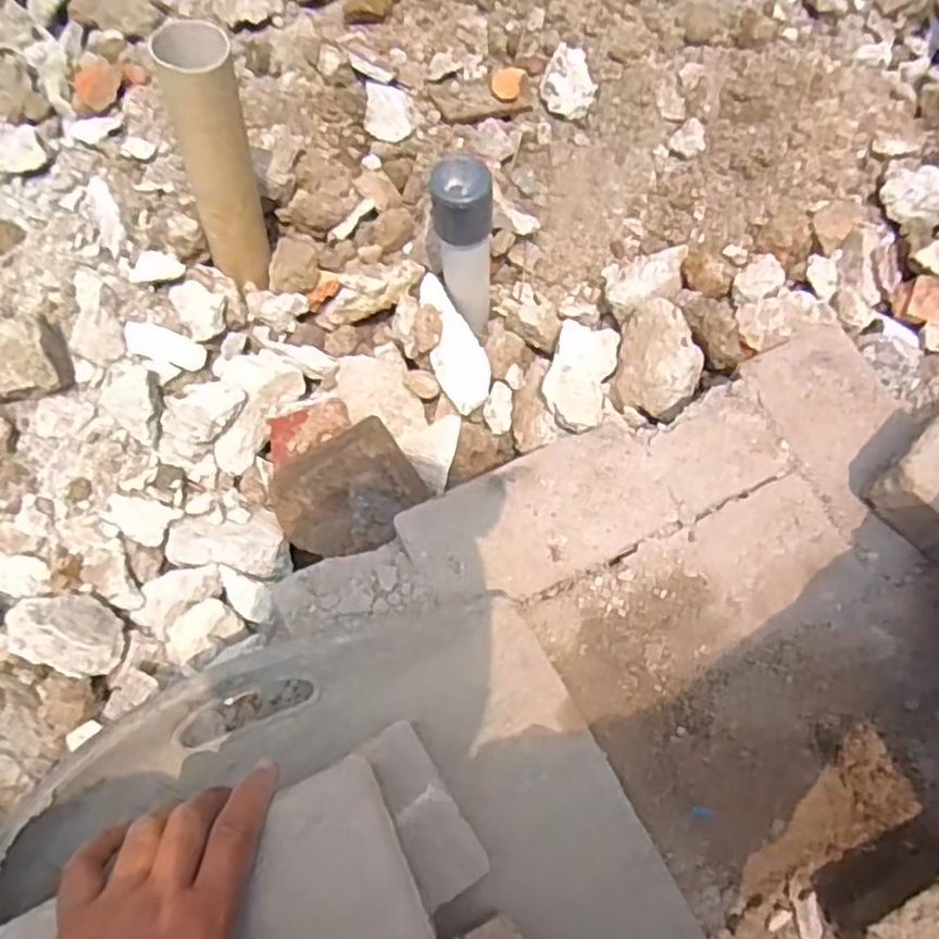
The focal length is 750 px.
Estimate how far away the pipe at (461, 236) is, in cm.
73.2
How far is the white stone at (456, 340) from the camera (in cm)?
78.5
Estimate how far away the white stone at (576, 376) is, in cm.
76.0
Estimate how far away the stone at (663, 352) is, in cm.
74.6
